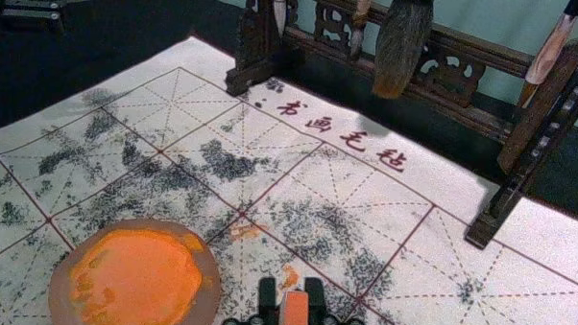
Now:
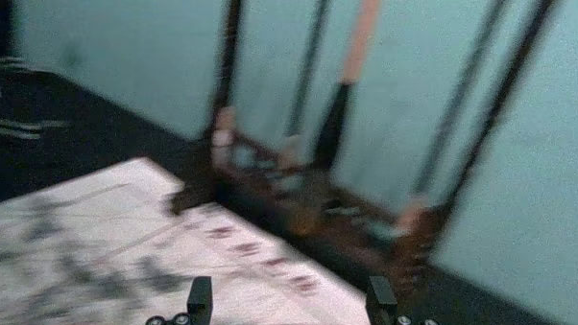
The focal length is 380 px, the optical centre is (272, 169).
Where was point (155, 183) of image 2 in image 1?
[208, 63]
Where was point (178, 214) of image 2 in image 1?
[238, 93]
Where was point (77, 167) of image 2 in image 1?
[128, 55]
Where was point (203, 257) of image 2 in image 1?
[272, 137]
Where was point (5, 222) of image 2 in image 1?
[66, 119]
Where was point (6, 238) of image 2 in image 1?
[68, 135]
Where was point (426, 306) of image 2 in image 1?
[552, 174]
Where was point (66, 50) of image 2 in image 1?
out of view
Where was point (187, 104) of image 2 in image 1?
out of view
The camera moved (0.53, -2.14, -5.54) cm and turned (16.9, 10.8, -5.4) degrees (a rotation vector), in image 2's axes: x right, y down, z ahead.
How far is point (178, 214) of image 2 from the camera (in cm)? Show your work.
In image 1: (238, 93)
Lens distortion: small
Corrected for the turn = (238, 93) rotated by (-16.9, -10.8, 5.4) degrees = (167, 199)
Parallax in y = 199 − 214 = -15 px
Pixels from centre = 199 − 169 = 30 px
Depth = (focal length × move down − pixels from centre × move ahead) / parallax = (380 × (-2.14) − 30 × (-5.54)) / (-15) = (-813.2 − (-166.2)) / (-15) = -647 / (-15) = 43.1 cm
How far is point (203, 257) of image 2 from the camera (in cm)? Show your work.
In image 1: (272, 137)
Lens distortion: small
Corrected for the turn = (272, 137) rotated by (-16.9, -10.8, 5.4) degrees = (196, 248)
Parallax in y = 248 − 257 = -9 px, too small to triangulate
Estimated depth ≈ 37.6 cm
